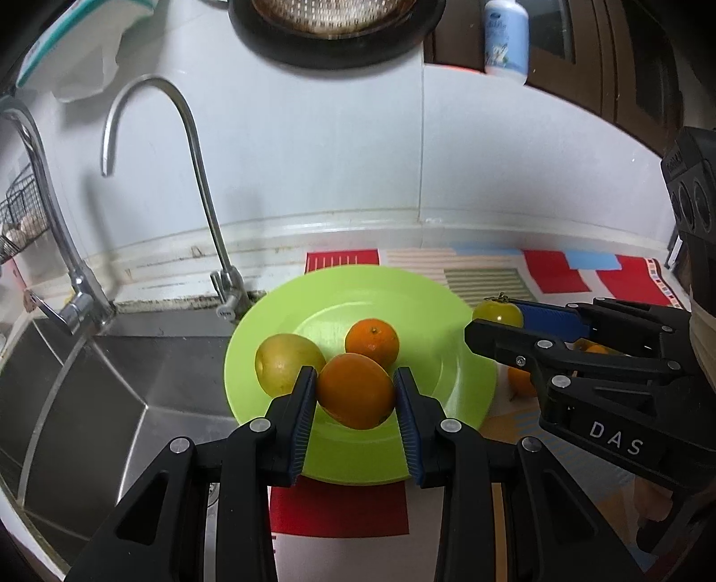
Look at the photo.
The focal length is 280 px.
Check the photo: how much farther is the plate at (466, 381) than the orange at (356, 390)?
a: 5.7 centimeters
b: 13.4 centimeters
c: 8.8 centimeters
-> c
Please verify whether the lens is less than 4.6 centimeters from pixel (400, 426).
a: No
b: Yes
-> a
Please give distance of pixel (452, 455) from the plate at (466, 381).
a: 20.5 centimeters
b: 13.6 centimeters
-> b
How much farther than pixel (452, 455) is pixel (505, 127) from the camera?
a: 18.0 centimeters
b: 5.1 centimeters
c: 2.7 centimeters
d: 9.6 centimeters
-> a
Which one is more distant from the lens: pixel (562, 165) or pixel (355, 494)?
a: pixel (562, 165)
b: pixel (355, 494)
-> a
how far away is pixel (355, 494) from the orange at (356, 390)
a: 18.2 centimeters
b: 9.3 centimeters
-> b
Tell me the distance from the viewpoint to pixel (447, 250).
a: 15.2 centimeters
b: 33.3 centimeters
-> b
